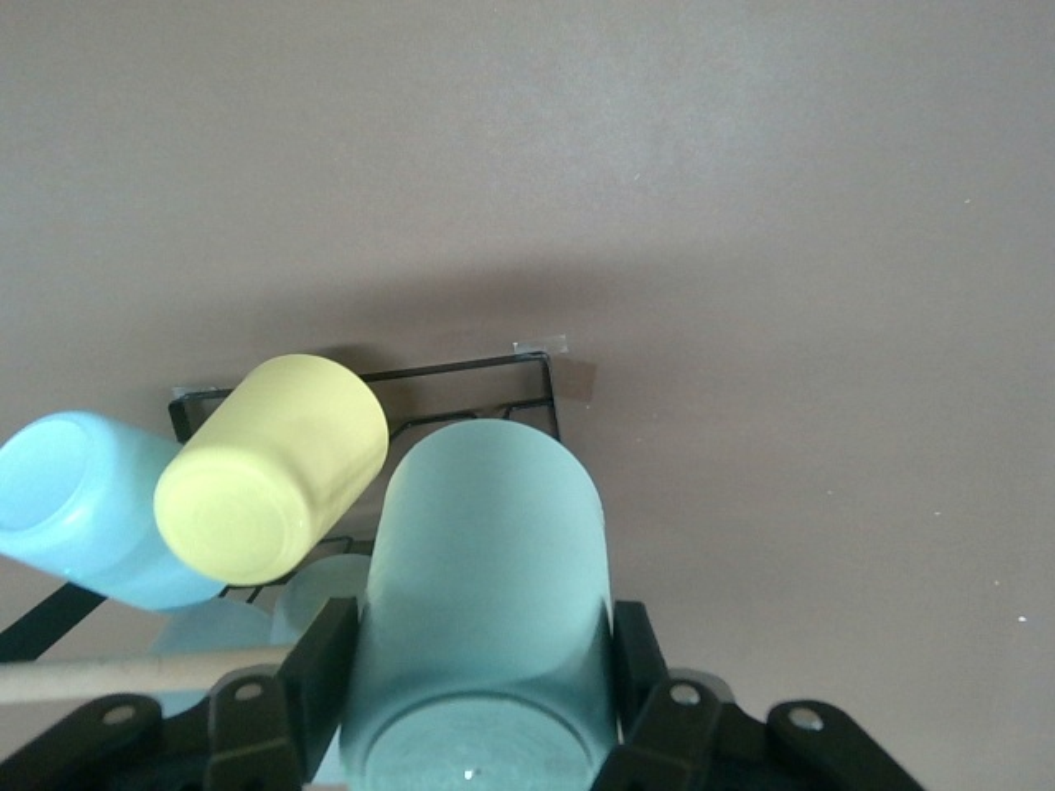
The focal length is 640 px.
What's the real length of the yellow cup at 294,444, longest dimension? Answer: ~10.0 cm
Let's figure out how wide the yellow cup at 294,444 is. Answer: ~6.2 cm
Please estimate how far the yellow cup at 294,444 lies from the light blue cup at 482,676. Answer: ~14.7 cm
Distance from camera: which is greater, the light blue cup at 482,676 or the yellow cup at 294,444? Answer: the yellow cup
